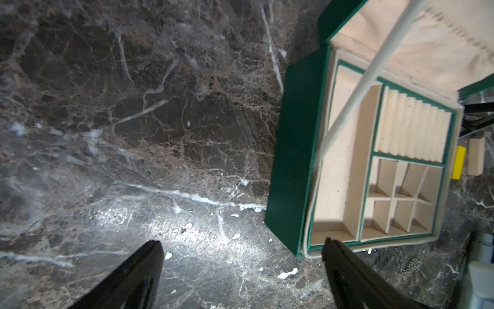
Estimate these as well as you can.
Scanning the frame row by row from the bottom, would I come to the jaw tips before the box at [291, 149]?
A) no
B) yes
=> B
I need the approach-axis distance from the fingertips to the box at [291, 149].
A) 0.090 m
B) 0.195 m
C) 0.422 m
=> A
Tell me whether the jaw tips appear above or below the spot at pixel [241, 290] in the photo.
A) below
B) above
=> B
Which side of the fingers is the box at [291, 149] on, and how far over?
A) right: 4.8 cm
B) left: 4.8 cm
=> A
